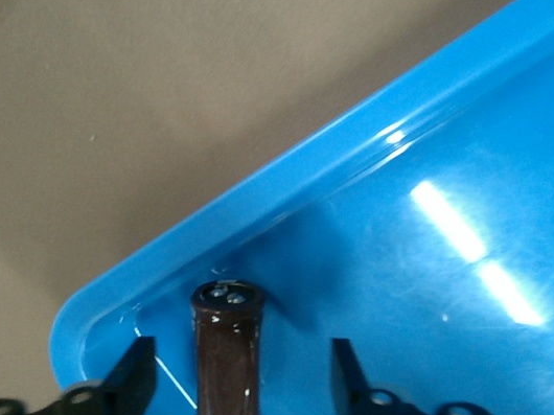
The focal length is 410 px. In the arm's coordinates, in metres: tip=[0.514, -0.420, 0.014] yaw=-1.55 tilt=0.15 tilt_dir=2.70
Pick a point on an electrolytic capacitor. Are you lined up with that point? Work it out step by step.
Electrolytic capacitor: pixel (228, 368)
Spot straight below the gripper: (242, 368)
Error right in the picture ≈ -0.005 m
Error up in the picture ≈ 0.006 m
Picture right, in the arm's axes = (cos(yaw), sin(yaw)) = (cos(-1.55), sin(-1.55)) = (0.021, -1.000)
Picture up, in the arm's axes = (-sin(yaw), cos(yaw)) = (1.000, 0.021)
Move = error right * picture right + error up * picture up = -0.005 * (0.021, -1.000) + 0.006 * (1.000, 0.021) = (0.006, 0.005) m
New position = tip + move = (0.514, -0.420) + (0.006, 0.005) = (0.520, -0.415) m
Length of the move = sqrt(0.006^2 + 0.005^2) = 0.008 m
Lined up (within 0.02 m)? 0.008 < 0.02, so yes
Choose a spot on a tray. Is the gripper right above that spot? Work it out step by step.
Tray: pixel (296, 180)
Spot straight below the gripper: (242, 368)
Error right in the picture ≈ 0.022 m
Error up in the picture ≈ 0.079 m
Picture right, in the arm's axes = (cos(yaw), sin(yaw)) = (cos(-1.55), sin(-1.55)) = (0.021, -1.000)
Picture up, in the arm's axes = (-sin(yaw), cos(yaw)) = (1.000, 0.021)
Move = error right * picture right + error up * picture up = 0.022 * (0.021, -1.000) + 0.079 * (1.000, 0.021) = (0.079, -0.020) m
New position = tip + move = (0.514, -0.420) + (0.079, -0.020) = (0.593, -0.440) m
Length of the move = sqrt(0.079^2 + (-0.020)^2) = 0.081 m
Lined up (within 0.02 m)? 0.081 >= 0.02, so no
